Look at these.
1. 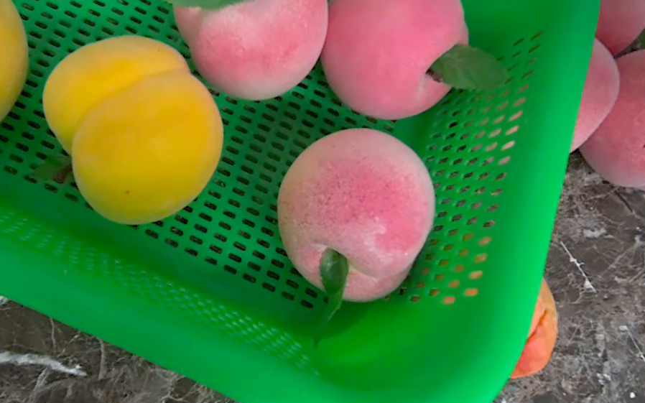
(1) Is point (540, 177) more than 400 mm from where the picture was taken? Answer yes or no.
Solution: No
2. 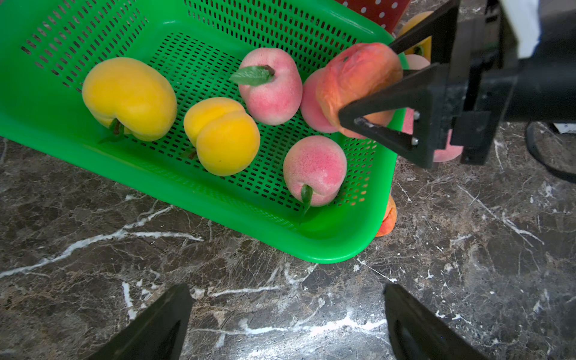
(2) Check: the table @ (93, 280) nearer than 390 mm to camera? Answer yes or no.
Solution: Yes
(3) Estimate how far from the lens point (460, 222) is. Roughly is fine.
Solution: 317 mm
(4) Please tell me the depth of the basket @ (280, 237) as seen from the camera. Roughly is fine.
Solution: 170 mm
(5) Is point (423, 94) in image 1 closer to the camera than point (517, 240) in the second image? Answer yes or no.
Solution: Yes
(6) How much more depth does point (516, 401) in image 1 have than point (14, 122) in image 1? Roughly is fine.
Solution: 47 mm
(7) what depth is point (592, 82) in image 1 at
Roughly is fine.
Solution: 262 mm
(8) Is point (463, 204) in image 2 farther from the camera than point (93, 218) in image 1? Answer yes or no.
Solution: Yes
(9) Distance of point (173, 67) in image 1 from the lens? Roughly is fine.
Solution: 209 mm
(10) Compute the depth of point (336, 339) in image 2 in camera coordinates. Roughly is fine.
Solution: 250 mm
